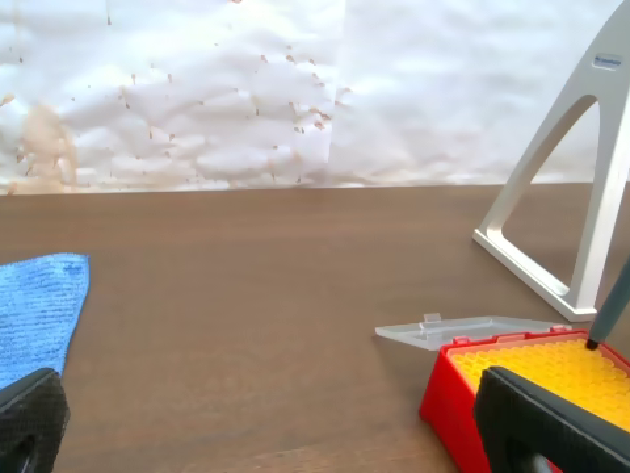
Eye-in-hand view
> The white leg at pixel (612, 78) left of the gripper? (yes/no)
no
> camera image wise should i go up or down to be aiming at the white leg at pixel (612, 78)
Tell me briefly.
Up, in the image.
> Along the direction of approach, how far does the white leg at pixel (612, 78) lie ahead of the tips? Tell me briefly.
330 millimetres forward.
